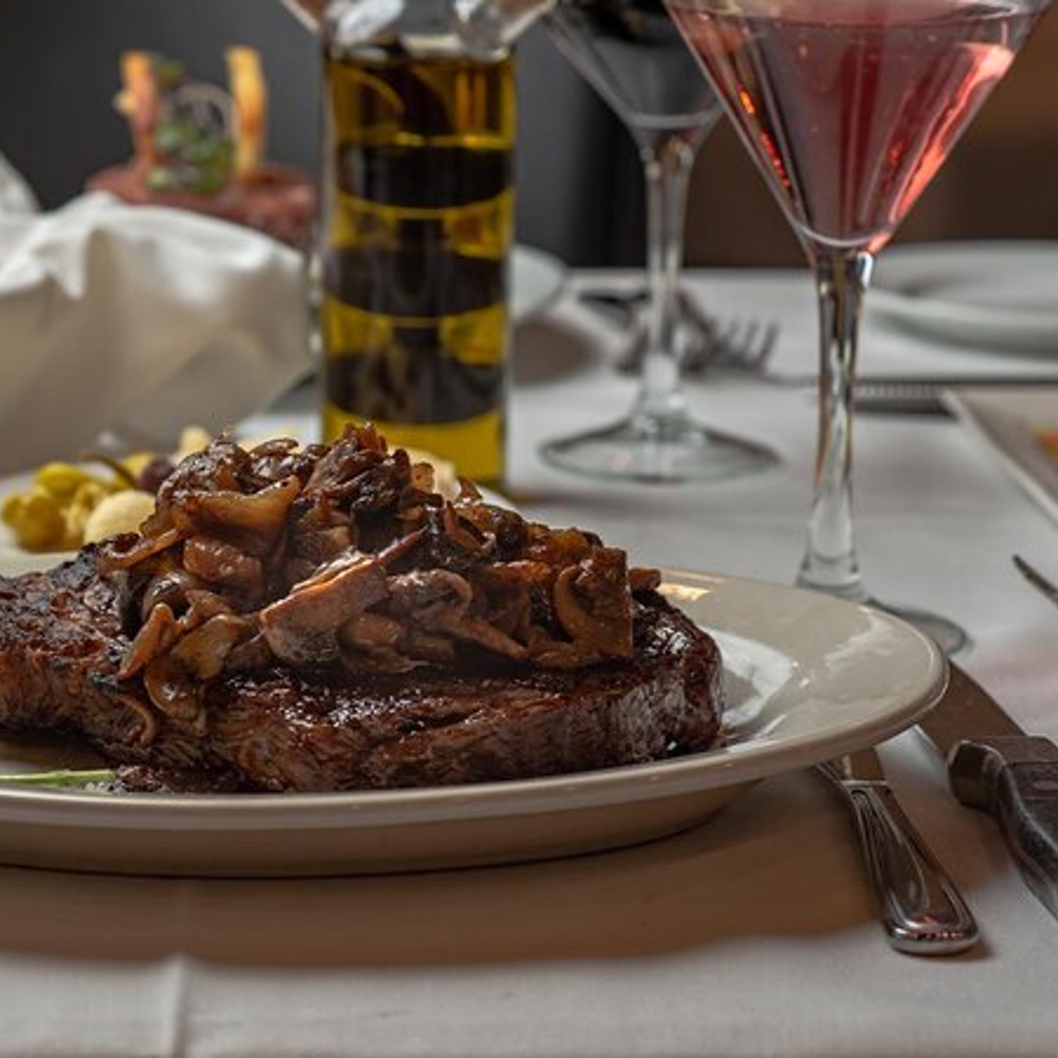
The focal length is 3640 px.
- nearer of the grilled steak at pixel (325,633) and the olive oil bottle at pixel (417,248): The grilled steak
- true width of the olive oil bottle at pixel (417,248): 6.6 cm
